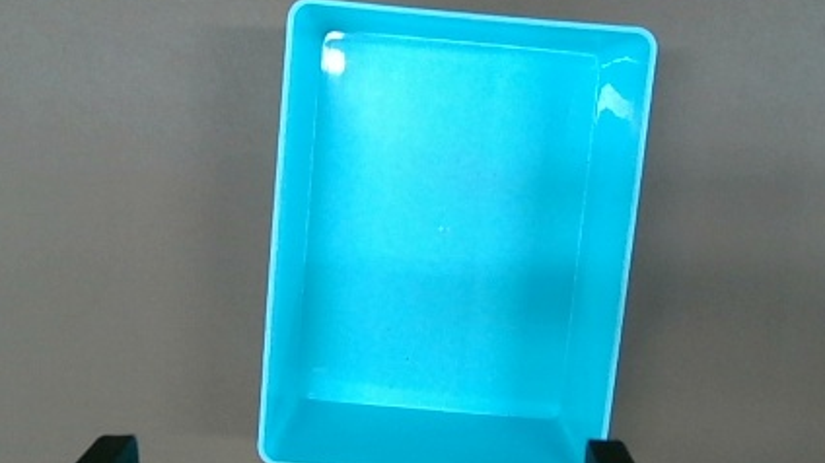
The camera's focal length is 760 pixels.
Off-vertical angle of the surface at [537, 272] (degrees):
90°
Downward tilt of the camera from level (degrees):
80°
